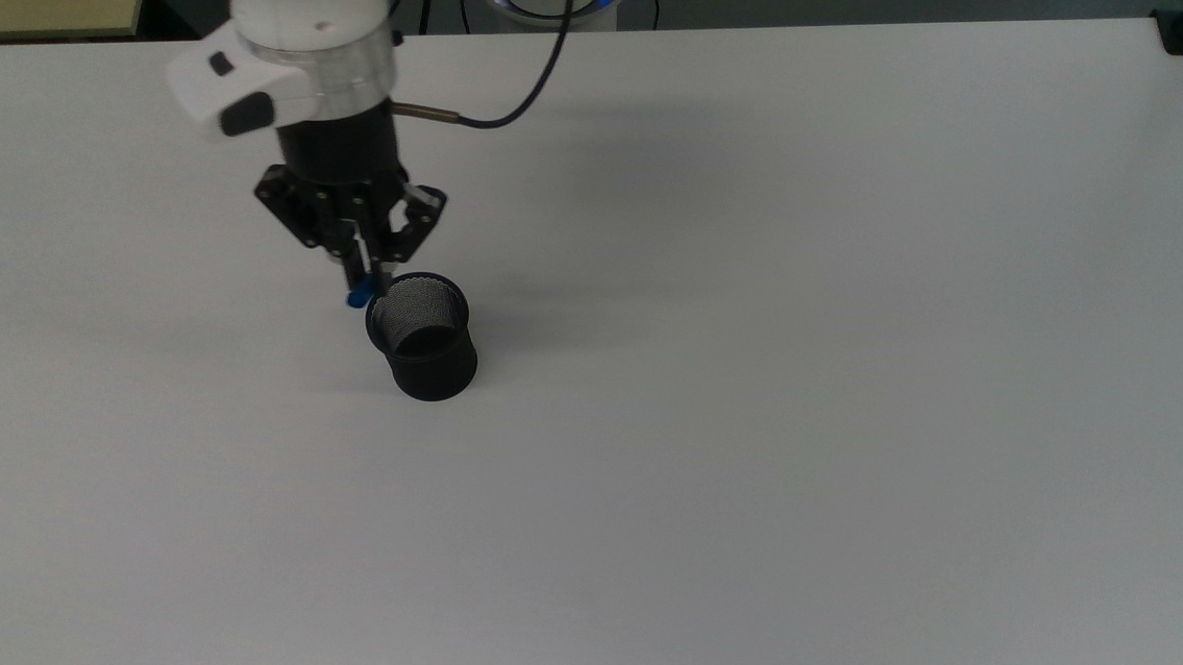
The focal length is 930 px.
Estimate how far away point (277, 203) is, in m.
0.653
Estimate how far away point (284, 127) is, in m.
0.572
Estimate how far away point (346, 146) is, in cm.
57.7
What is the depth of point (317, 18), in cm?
50.6
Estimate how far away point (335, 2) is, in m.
0.505
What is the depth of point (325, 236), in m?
0.672
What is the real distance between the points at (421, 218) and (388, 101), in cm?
8.3
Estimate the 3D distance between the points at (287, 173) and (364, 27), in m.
0.149
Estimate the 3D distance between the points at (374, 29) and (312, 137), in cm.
8.0
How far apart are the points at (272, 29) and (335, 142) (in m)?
0.081
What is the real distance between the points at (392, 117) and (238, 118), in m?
0.105
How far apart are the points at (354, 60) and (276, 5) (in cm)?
5.0
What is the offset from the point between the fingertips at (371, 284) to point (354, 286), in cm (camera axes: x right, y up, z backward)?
-1.0, -0.3, 1.0
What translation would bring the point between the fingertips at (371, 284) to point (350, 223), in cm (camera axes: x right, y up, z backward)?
-0.5, 4.1, 3.6
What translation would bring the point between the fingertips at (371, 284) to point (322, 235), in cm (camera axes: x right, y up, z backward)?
-2.4, 3.1, 4.4
